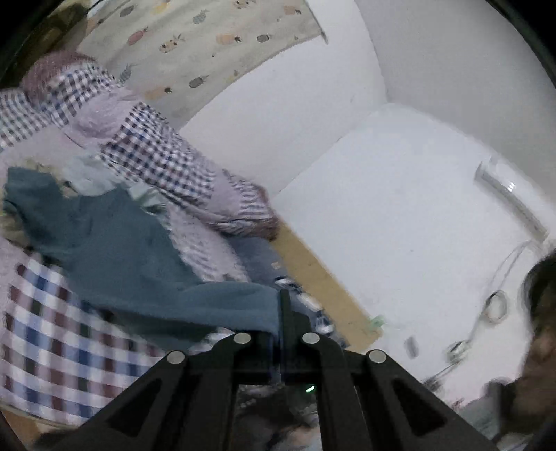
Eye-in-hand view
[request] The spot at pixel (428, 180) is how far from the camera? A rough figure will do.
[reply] About 135 cm from the camera.
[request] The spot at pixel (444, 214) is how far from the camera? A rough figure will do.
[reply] About 119 cm from the camera.
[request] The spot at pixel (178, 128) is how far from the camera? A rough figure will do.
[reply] About 122 cm from the camera.
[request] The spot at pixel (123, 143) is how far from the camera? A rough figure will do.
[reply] About 70 cm from the camera.
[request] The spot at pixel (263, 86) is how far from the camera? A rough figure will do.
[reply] About 130 cm from the camera.
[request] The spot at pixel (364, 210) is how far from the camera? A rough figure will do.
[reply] About 155 cm from the camera.
